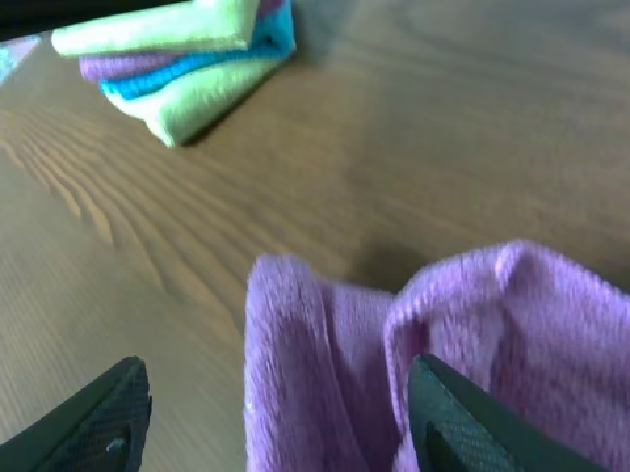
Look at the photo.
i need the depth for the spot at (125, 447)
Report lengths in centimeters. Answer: The camera is 8.0 cm from the spot at (125, 447).
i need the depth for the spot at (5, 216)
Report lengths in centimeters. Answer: The camera is 39.0 cm from the spot at (5, 216).
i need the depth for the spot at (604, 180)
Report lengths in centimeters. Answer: The camera is 18.9 cm from the spot at (604, 180).
